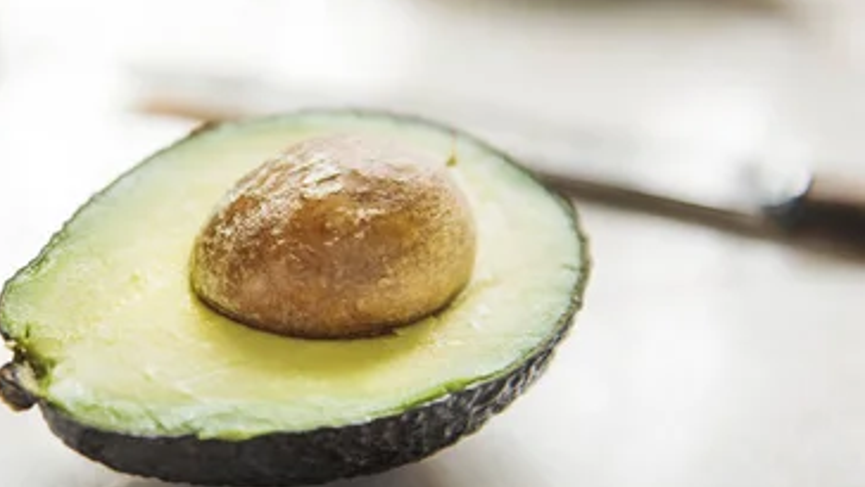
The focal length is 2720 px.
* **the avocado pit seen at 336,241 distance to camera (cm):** 45.2
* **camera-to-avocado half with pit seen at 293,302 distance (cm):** 44.6
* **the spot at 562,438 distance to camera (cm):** 49.4
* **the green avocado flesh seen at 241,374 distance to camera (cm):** 43.5
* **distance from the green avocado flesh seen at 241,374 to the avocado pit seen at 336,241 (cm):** 3.1
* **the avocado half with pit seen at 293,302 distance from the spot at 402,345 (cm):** 1.9
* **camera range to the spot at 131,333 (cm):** 44.1
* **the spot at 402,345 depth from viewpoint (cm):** 44.6
